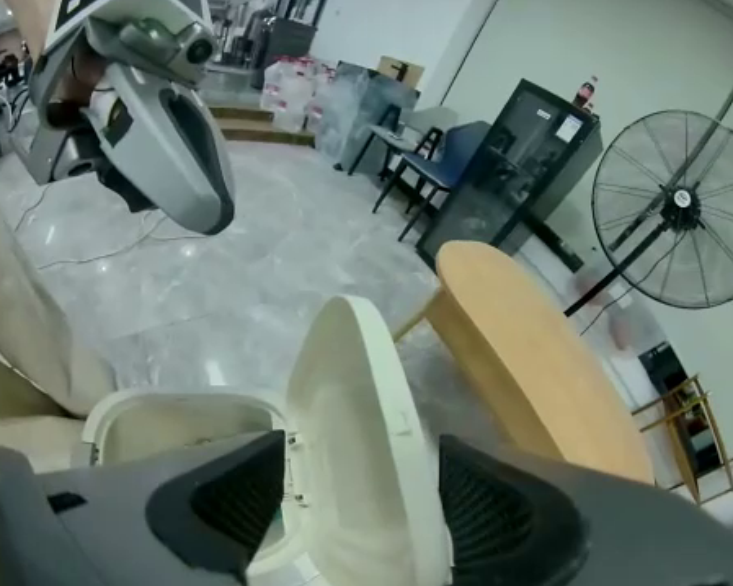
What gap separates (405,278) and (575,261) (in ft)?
3.929

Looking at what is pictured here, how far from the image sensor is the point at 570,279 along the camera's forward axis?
1215mm

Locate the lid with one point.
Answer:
(356, 448)

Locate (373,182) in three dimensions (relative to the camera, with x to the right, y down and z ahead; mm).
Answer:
(57, -959, 2061)

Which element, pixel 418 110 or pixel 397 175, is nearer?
pixel 397 175

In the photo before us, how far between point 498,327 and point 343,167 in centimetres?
191.5

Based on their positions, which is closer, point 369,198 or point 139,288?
point 139,288

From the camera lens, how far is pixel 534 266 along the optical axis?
55.72 inches

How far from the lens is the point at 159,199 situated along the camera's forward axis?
104mm

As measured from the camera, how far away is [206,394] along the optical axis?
0.828ft

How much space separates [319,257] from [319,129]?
5.363 feet

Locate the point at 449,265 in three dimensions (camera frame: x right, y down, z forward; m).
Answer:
(0.195, -0.067, 0.567)

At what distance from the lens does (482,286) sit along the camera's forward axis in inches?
22.28

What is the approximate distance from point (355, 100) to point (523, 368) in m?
2.029

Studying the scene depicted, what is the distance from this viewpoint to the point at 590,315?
1.094 meters

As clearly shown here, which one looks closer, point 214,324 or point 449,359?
point 214,324

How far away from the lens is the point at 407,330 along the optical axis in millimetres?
710

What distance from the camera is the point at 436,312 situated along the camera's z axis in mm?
584
